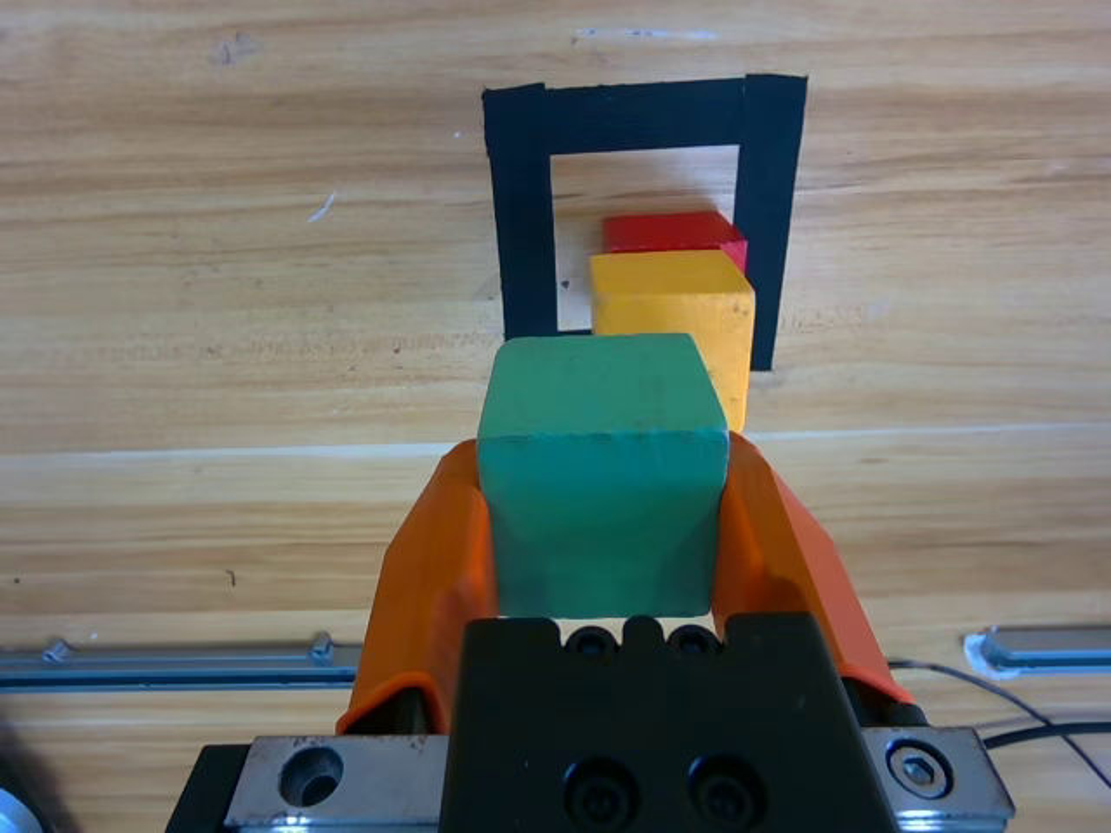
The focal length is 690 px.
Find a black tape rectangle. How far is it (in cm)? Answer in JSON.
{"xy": [523, 209], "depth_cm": 23.4}
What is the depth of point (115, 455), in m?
0.285
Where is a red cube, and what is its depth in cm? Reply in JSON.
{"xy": [672, 231], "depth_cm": 21.4}
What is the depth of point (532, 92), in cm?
21.6
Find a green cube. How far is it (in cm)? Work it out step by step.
Pixel: (603, 465)
Opposite edges: (480, 478), (726, 474)
Span in pixels = √((726 - 480)² + (478 - 474)²) = 246 px
True span ≈ 4.1 cm
Distance from the camera = focal length × true span / span in pixels = 690 × 4.1 / 246 = 11.5 cm
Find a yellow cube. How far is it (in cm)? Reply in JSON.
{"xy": [676, 320], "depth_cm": 16.9}
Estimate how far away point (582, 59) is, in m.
0.211
